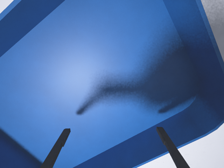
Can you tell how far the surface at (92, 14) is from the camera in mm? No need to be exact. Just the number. 130
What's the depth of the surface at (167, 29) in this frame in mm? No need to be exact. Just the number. 134
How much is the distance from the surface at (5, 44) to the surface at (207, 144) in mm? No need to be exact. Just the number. 303
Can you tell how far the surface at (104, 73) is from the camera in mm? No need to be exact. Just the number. 152
